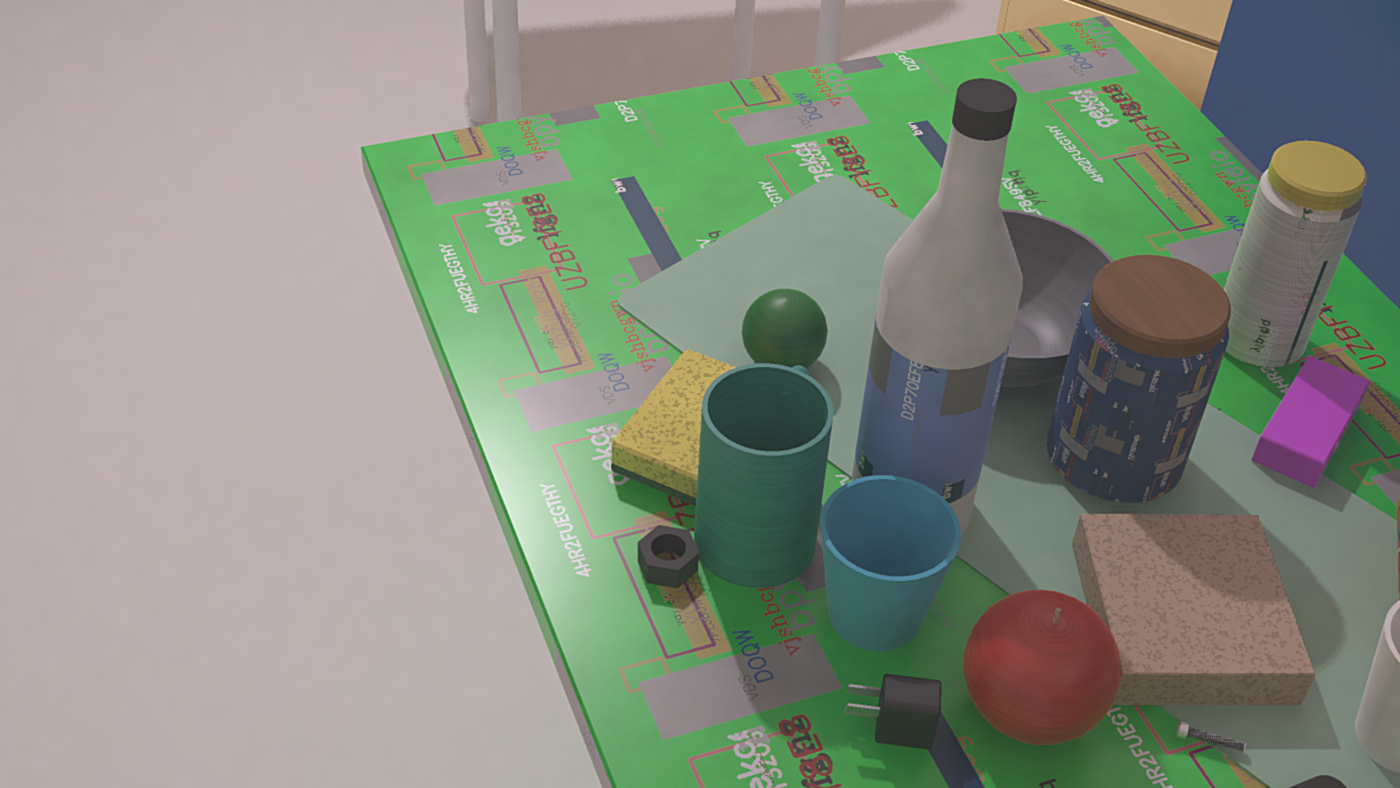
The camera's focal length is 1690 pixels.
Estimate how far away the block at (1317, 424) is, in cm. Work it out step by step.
Actual size ≈ 4.3 cm
Edge pixels: (1280, 404), (1341, 437)
Size in pixels = sqrt((1341 - 1280)^2 + (437 - 404)^2) = 69 px
Depth = focal length * actual size / size in pixels = 1690 * 4.3 / 69 = 105.3 cm
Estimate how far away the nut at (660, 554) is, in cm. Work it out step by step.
Actual size ≈ 3.6 cm
Edge pixels: (637, 551), (698, 561)
Size in pixels = sqrt((698 - 637)^2 + (561 - 551)^2) = 62 px
Depth = focal length * actual size / size in pixels = 1690 * 3.6 / 62 = 98.1 cm
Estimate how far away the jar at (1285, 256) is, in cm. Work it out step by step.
Actual size ≈ 15.6 cm
Edge pixels: (1244, 362), (1329, 144)
Size in pixels = sqrt((1329 - 1244)^2 + (362 - 144)^2) = 234 px
Depth = focal length * actual size / size in pixels = 1690 * 15.6 / 234 = 112.7 cm
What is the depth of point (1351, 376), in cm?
111.7
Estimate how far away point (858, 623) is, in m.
0.950
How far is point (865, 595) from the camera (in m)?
0.924
